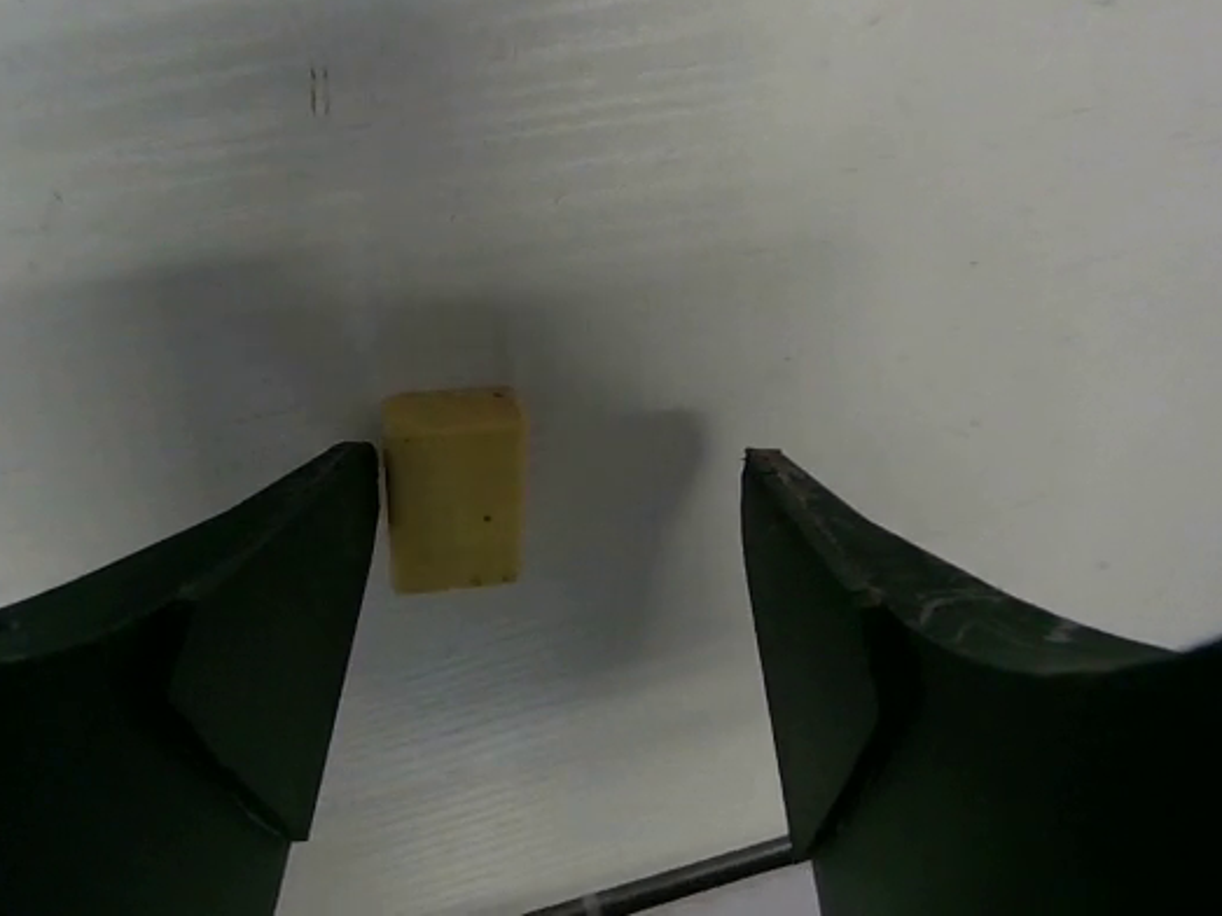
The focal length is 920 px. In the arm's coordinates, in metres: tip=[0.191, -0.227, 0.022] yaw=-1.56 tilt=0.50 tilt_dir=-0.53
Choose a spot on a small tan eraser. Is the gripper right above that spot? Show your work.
Small tan eraser: pixel (456, 487)
Spot straight below the gripper: (539, 431)
Gap right in the image ~ -0.016 m
Gap up in the image ~ -0.002 m
Image right, in the arm's axes = (cos(yaw), sin(yaw)) = (cos(-1.56), sin(-1.56)) = (0.011, -1.000)
Image up, in the arm's axes = (-sin(yaw), cos(yaw)) = (1.000, 0.011)
Move = gap right * image right + gap up * image up = -0.016 * (0.011, -1.000) + (-0.002) * (1.000, 0.011) = (-0.002, 0.016) m
Goal = tip + move = (0.191, -0.227) + (-0.002, 0.016) = (0.189, -0.211) m
Distance to move = sqrt((-0.002)**2 + 0.016**2) = 0.016 m
Lined up (within 0.02 m)? 0.016 < 0.02, so yes
